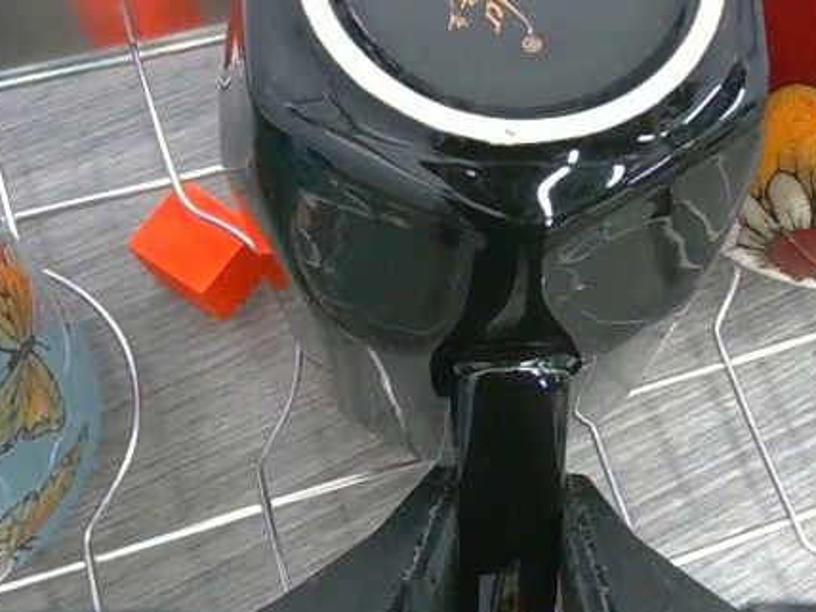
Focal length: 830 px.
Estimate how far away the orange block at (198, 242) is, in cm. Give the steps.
Physical size ≈ 3.4 cm
Endpoints: (156, 205), (253, 291)
Size in pixels = √((253 − 156)² + (291 − 205)²) = 130 px
Distance = focal length × physical size ÷ size in pixels = 830 × 3.4 ÷ 130 = 21.7 cm
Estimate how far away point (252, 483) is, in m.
0.230
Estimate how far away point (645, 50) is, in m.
0.100
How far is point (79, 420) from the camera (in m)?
0.165
